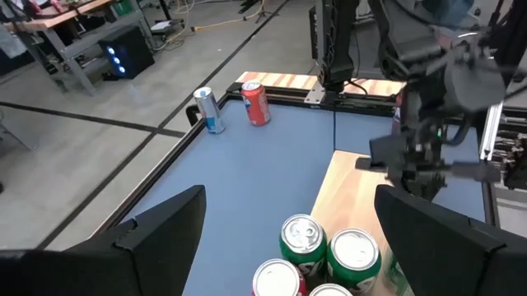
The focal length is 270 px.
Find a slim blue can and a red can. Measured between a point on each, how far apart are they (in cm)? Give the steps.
Slim blue can: pixel (203, 95), depth ≈ 74.1 cm
Red can: pixel (253, 90), depth ≈ 74.7 cm
Difference across the image ≈ 13.8 cm
Depth difference = 74.7 - 74.1 = 0.6 cm
Distance = √(difference across the image² + depth difference²) = √(13.8² + 0.6²) = 13.8 cm
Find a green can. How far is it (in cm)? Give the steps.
Position in the image: (354, 254)
Opposite edges: (328, 261), (380, 261)
Apparent span = 380 - 328 = 52 px
Actual span ≈ 6.0 cm
Distance from the camera = focal length × actual span / apparent span = 270 × 6.0 / 52 = 31.2 cm
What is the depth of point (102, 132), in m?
2.663
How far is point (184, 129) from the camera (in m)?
2.447
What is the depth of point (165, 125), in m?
2.565
